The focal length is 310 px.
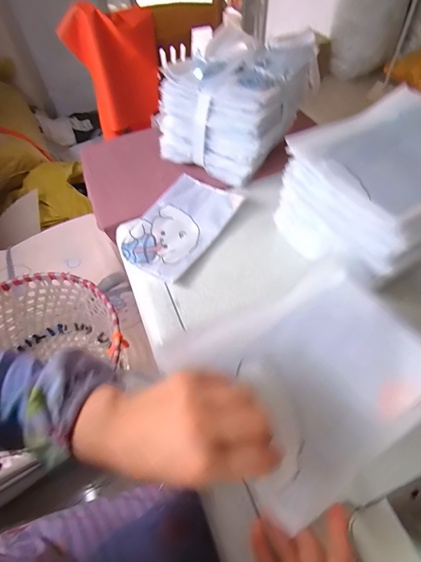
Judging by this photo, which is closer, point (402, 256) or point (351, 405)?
point (351, 405)

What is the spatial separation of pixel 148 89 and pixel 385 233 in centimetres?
94.2

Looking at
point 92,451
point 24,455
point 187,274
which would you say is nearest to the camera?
point 92,451

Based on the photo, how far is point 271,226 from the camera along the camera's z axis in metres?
0.527

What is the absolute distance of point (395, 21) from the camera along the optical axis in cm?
185.2

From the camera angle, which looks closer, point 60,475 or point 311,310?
point 311,310

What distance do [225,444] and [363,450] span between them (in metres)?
0.138

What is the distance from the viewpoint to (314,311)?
0.326m

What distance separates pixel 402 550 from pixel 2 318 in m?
0.911

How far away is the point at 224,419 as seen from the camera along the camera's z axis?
0.221 m

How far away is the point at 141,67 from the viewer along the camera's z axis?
91.7cm

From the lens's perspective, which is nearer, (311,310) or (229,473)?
(229,473)

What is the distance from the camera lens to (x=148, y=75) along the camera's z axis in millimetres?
952

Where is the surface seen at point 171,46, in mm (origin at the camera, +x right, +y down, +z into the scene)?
(-120, -727, 958)

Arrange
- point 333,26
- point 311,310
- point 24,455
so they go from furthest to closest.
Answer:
1. point 333,26
2. point 24,455
3. point 311,310

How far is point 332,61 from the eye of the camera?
226.6cm

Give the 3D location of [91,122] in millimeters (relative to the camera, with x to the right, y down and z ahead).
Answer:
(-777, -1036, 2024)

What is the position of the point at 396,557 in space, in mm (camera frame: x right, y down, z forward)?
(176, 261, 292)

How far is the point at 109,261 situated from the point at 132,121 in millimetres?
466

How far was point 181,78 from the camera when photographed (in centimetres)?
51.7

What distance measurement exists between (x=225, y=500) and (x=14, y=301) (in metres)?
0.736

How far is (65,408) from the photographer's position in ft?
0.852

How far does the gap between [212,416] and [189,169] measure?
0.510 meters
